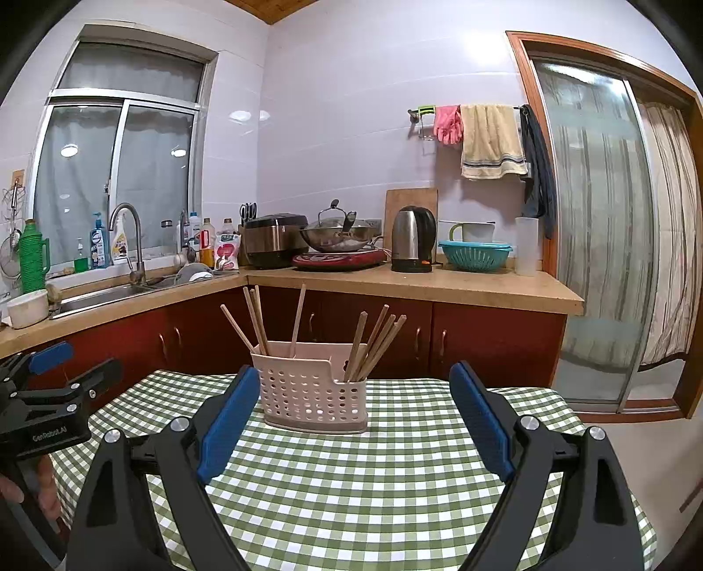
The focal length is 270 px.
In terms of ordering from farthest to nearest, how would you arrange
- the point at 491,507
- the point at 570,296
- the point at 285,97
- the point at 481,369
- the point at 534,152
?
the point at 285,97 → the point at 534,152 → the point at 481,369 → the point at 570,296 → the point at 491,507

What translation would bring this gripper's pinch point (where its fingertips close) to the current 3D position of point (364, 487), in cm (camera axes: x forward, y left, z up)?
(16.7, -1.3, -21.9)

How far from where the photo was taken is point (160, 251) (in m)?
1.212

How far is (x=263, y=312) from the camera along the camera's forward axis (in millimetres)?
998

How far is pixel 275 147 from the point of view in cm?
150.5

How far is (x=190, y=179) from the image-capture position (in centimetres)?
130.5

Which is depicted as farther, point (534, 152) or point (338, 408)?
point (534, 152)

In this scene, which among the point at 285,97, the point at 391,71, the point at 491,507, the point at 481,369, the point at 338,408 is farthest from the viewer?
the point at 285,97

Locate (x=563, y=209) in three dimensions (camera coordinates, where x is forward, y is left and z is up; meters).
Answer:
(1.018, -1.066, 0.446)

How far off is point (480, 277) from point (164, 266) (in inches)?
55.39

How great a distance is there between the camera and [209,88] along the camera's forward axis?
1140 millimetres

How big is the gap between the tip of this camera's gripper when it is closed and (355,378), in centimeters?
27.0

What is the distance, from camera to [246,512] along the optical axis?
0.779 feet

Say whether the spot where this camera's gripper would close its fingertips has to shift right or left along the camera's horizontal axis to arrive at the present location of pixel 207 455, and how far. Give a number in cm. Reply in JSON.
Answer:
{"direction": "left", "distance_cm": 4.7}

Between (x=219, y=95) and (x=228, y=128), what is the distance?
256 mm

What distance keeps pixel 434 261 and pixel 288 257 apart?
0.629 metres

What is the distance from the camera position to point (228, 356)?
93.8 centimetres

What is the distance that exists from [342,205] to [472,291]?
95.2cm

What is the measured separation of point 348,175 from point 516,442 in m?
1.422

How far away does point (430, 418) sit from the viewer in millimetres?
434

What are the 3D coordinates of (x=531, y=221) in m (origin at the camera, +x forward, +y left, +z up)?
(0.759, -0.612, 0.260)

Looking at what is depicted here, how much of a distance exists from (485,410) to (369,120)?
4.786 feet

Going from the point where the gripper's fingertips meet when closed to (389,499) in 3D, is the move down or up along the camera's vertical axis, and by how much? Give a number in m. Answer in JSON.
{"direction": "down", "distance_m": 0.223}

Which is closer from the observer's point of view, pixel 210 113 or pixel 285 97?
pixel 210 113

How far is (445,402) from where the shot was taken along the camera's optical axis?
47.5cm

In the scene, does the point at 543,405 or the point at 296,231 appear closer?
the point at 543,405

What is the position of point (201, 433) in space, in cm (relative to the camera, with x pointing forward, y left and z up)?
(7.0, 5.0, -4.5)
